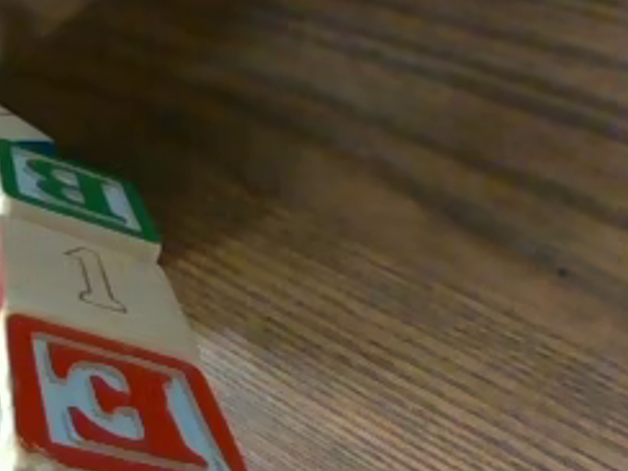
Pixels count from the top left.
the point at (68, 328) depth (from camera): 10.7 centimeters
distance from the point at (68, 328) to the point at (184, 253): 5.8 centimeters
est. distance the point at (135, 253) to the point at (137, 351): 2.9 centimeters
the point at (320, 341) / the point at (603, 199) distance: 5.0 centimeters
